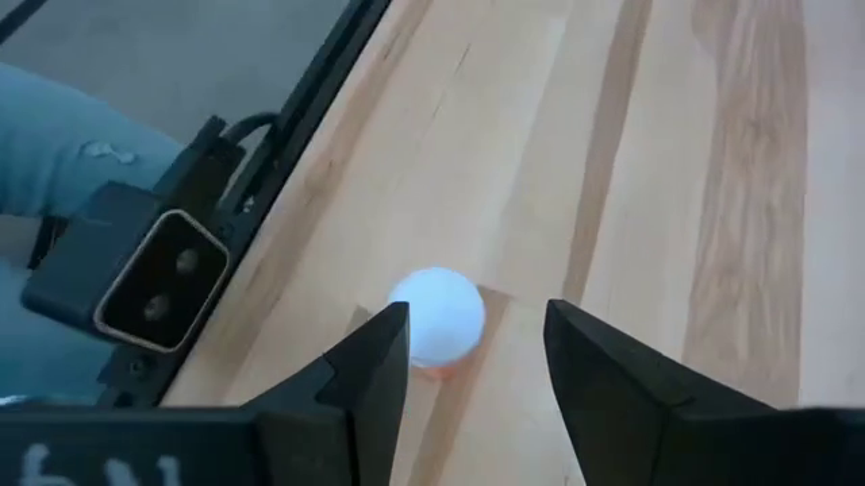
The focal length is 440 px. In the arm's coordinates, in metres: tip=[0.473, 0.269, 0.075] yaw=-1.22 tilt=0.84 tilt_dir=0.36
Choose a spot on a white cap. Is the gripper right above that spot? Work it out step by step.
White cap: pixel (439, 294)
Where the gripper would land: (479, 331)
Error right in the image ≈ -0.010 m
Error up in the image ≈ 0.009 m
Image right, in the arm's axes = (cos(yaw), sin(yaw)) = (cos(-1.22), sin(-1.22)) = (0.344, -0.939)
Image up, in the arm's axes = (-sin(yaw), cos(yaw)) = (0.939, 0.344)
Move = error right × image right + error up × image up = -0.010 × (0.344, -0.939) + 0.009 × (0.939, 0.344) = (0.005, 0.012) m
New position = tip + move = (0.473, 0.269) + (0.005, 0.012) = (0.478, 0.281) m
Length of the move = √(0.005² + 0.012²) = 0.013 m
Lined up (within 0.02 m)? 0.013 < 0.02, so yes
